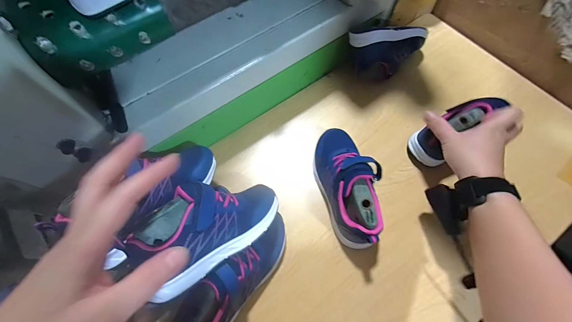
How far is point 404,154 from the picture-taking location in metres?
0.455

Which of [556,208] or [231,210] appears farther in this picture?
[556,208]

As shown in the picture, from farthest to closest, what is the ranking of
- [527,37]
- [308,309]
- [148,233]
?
[527,37] → [308,309] → [148,233]

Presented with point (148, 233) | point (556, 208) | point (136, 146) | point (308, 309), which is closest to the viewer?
point (136, 146)

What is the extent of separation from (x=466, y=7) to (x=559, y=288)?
0.572 meters

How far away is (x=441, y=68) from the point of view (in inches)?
21.07

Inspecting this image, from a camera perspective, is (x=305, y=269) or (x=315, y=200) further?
(x=315, y=200)

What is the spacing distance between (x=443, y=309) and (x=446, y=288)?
30 millimetres

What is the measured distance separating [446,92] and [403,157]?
18.5 centimetres

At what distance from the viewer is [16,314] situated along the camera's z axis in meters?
0.148

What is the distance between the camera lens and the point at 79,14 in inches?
10.35

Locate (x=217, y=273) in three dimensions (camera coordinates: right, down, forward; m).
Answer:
(-0.081, 0.133, 0.296)

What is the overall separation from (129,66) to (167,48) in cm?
6.5

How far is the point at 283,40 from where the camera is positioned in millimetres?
408

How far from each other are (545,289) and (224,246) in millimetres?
317

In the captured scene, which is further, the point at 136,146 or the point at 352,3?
the point at 352,3

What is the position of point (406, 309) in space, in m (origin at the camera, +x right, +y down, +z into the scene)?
(0.174, 0.212, 0.361)

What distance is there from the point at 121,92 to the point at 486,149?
51.0cm

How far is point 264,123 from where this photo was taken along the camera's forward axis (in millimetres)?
493

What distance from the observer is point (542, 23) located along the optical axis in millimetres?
467

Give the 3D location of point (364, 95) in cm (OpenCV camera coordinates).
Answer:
(15.9, -13.3, 51.0)

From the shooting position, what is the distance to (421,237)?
1.318 feet

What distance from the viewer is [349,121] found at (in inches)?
19.27
